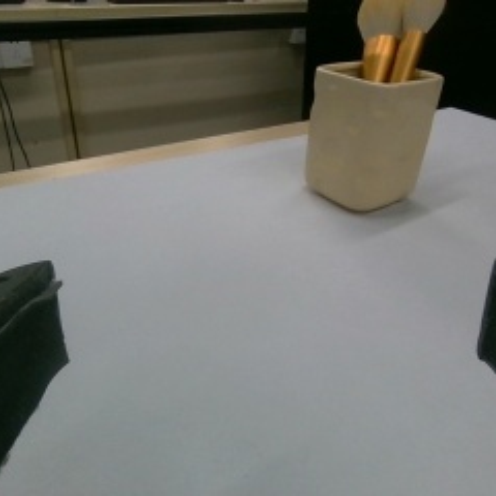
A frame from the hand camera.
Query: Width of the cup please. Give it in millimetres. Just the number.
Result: 97
